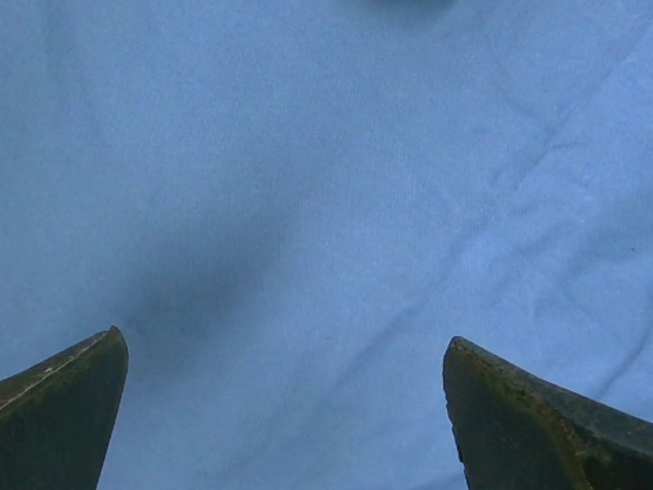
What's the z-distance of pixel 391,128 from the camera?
Maybe 25.7 centimeters.
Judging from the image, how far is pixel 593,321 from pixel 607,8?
The distance is about 15.0 centimeters.
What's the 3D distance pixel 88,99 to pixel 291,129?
Straight line: 9.3 centimeters.
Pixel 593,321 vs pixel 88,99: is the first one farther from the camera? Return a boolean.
true
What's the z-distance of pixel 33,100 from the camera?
The camera is 23.6 centimeters from pixel 33,100.
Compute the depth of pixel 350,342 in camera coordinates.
It's roughly 27.1 centimeters from the lens.
